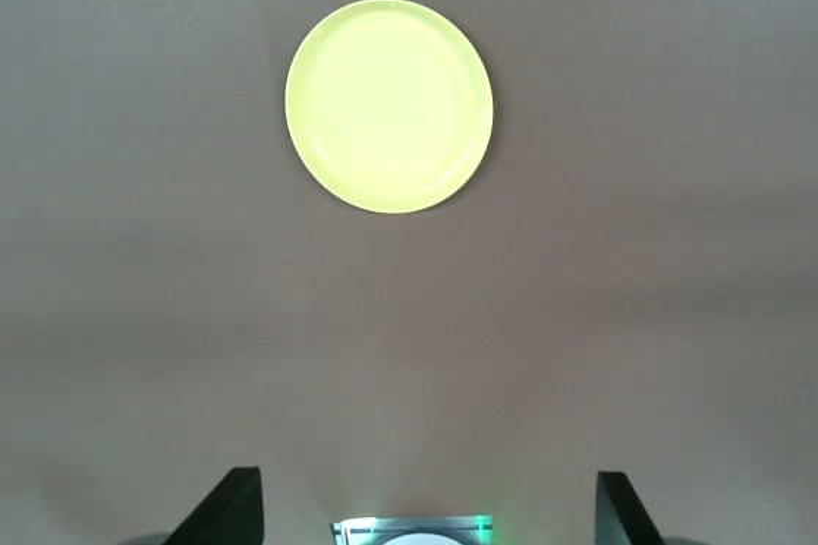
### What left/right and up/down correction puts the yellow plate located at <389, 90> dead ahead of the jaws, in metres?
0.061 m left, 0.189 m up

### What is the projected distance from the fingertips to the yellow plate located at <389, 90> along the approach direction, in metres?
0.373 m

